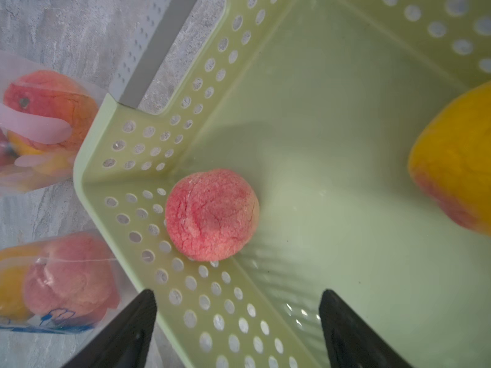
After a 50 mm push forward along its pointing axis, is the end effector still shy of the yellow fruit located at (483, 152)?
Options: Yes | No
No
To center the green basket located at (136, 146) on the gripper's axis, what sideways and vertical motion is required?
Options: 77 mm left / 43 mm up | 77 mm left / 43 mm down | 77 mm right / 43 mm up | 77 mm right / 43 mm down
77 mm left / 43 mm up
is the gripper right of the yellow fruit located at (483, 152)
Options: No | Yes
No
tell me up or down in the wrist image to point at the yellow fruit located at (483, 152)
Options: down | up
up
